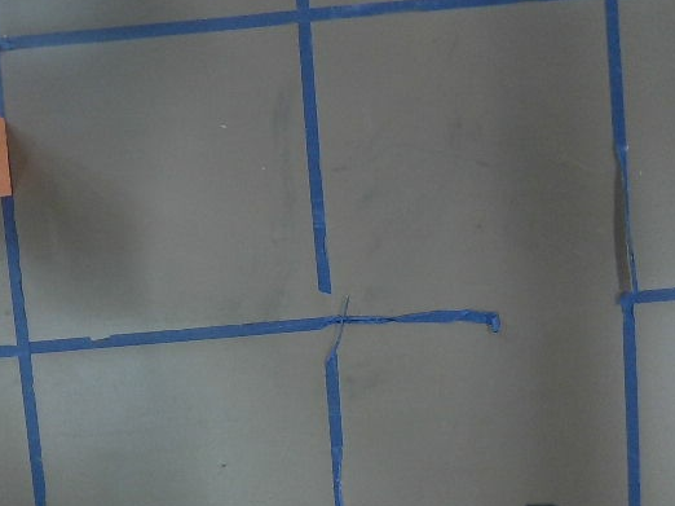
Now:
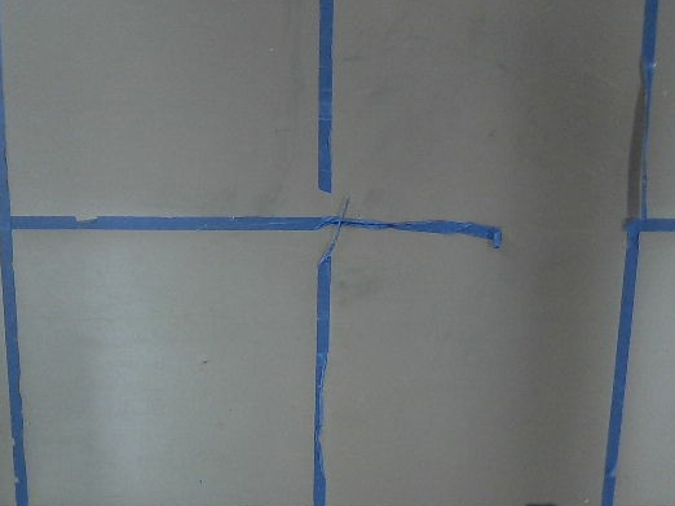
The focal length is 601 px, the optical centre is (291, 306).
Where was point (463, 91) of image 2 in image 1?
[447, 189]
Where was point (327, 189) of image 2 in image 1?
[327, 290]
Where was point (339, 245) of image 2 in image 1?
[343, 342]
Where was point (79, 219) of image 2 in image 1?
[94, 339]
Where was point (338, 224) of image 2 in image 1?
[340, 322]
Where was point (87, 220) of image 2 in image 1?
[101, 339]
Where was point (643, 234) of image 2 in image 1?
[637, 307]
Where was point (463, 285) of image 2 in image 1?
[468, 370]
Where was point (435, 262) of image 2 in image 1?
[437, 350]
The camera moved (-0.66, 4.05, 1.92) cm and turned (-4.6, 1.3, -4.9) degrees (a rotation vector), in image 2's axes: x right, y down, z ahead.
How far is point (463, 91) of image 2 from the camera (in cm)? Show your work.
Match in image 1: (447, 189)
Lens distortion: small
Corrected for the turn = (447, 189) rotated by (4.6, -1.3, 4.9) degrees = (447, 152)
Disparity in y = 152 − 91 = 61 px
Pixels from centre = 152 − 306 = -154 px
Depth = (focal length × move down − pixels from centre × move ahead) ÷ disparity = (601 × 4.05 − (-154) × 1.92) ÷ 61 = (2434.05 − (-295.68)) ÷ 61 = 2729.73 ÷ 61 = 44.7 cm
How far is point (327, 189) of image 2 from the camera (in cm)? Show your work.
Match in image 1: (327, 290)
Lens distortion: small
Corrected for the turn = (327, 290) rotated by (4.6, -1.3, 4.9) degrees = (317, 244)
Disparity in y = 244 − 189 = 55 px
Pixels from centre = 244 − 306 = -62 px
Depth = (focal length × move down − pixels from centre × move ahead) ÷ disparity = (601 × 4.05 − (-62) × 1.92) ÷ 55 = (2434.05 − (-119.04)) ÷ 55 = 2553.09 ÷ 55 = 46.4 cm
